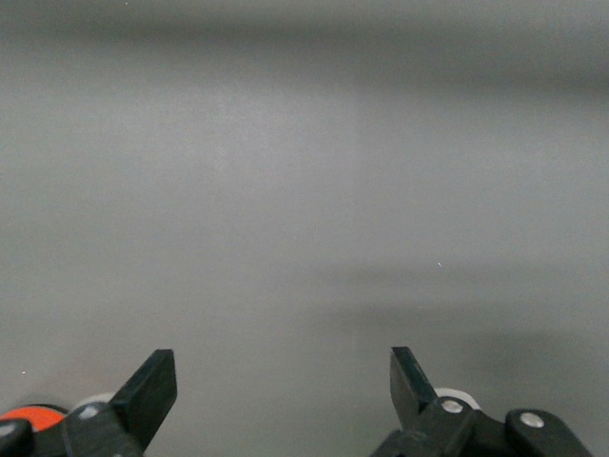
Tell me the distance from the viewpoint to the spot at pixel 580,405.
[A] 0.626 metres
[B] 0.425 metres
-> A
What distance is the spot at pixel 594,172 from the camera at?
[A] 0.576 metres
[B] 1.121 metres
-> A
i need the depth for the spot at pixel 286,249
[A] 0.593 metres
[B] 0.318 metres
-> A
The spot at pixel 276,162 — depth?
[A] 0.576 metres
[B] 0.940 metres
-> A
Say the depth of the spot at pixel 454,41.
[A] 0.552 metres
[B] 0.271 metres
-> A
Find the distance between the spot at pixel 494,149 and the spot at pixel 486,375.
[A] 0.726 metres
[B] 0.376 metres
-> B
